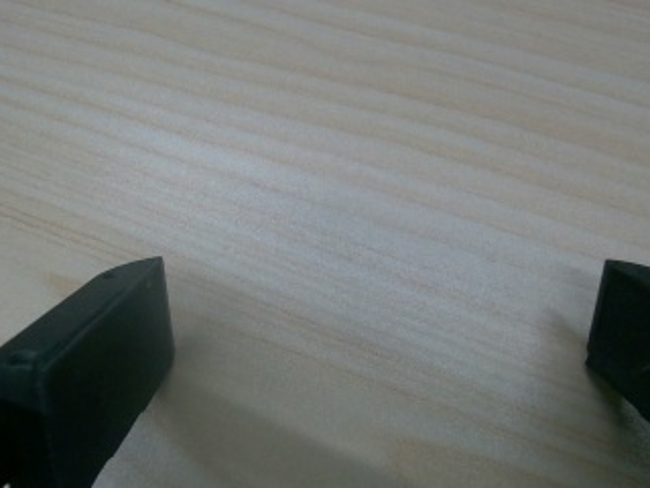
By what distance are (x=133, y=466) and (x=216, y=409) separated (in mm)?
19

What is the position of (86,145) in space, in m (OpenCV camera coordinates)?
(-0.068, -0.028, 0.128)

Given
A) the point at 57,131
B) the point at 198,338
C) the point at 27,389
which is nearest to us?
the point at 27,389

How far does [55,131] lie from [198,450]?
99 mm

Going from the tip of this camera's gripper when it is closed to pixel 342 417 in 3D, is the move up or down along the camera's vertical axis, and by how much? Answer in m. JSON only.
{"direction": "down", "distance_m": 0.030}

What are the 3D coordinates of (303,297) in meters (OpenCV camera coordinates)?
(-0.005, 0.013, 0.109)

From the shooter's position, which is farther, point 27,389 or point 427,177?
point 427,177

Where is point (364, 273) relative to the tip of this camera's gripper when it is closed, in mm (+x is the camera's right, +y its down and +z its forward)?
(-2, -1, -1)

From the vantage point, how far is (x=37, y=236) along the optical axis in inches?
4.48

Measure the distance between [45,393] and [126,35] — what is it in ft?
0.442

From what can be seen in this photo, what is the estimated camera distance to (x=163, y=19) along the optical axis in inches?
5.97

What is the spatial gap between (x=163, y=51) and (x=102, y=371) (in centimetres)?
11.7

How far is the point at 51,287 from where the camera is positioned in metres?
0.109

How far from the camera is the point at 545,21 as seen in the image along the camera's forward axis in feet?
0.487

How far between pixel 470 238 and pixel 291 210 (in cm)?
4.8

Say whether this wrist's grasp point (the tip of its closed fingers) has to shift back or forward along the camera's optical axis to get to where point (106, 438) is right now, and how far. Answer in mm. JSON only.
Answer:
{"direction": "back", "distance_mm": 46}

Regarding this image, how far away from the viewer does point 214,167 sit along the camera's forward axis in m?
0.125

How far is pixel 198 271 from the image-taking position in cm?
11.2

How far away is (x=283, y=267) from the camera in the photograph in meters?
0.113

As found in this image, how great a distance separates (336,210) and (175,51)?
79 mm

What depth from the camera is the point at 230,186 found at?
122 mm

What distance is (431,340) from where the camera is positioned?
0.340ft

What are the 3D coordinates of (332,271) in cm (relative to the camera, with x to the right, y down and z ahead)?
(0.2, 0.7, 11.2)

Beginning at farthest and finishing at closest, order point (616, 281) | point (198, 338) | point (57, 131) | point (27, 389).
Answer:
1. point (57, 131)
2. point (198, 338)
3. point (616, 281)
4. point (27, 389)

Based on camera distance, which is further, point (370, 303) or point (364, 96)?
point (364, 96)

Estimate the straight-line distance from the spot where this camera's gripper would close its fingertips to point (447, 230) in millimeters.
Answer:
24

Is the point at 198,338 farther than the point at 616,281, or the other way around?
the point at 198,338
